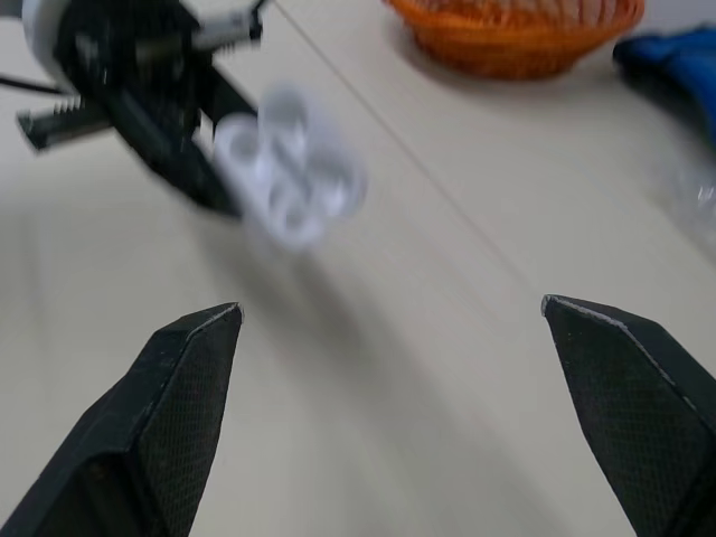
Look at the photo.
Is the gap between the camera and the point at (x=300, y=163) smaller than 0.23 m? Write 1 for yes and 0 for no.
Answer: 1
Is the gap between the camera and the point at (x=445, y=415) smaller than 0.5 m? Write 1 for yes and 0 for no.
Answer: 1
Is the gap between the camera and the point at (x=467, y=242) smaller than 0.2 m? Write 1 for yes and 0 for no.
Answer: 0
Is the gap between the camera and the point at (x=425, y=92) smaller than 0.2 m? Write 1 for yes and 0 for no.
Answer: 0
Is the gap between the camera and the point at (x=160, y=38) smaller than 0.11 m? Write 1 for yes and 0 for no.
Answer: 0
Is the gap between the camera and the point at (x=116, y=40) smaller than 0.3 m? Write 1 for yes and 0 for no.
Answer: 1
How far back from the lens is the point at (x=302, y=160)? I need it in m.
Answer: 0.15 m
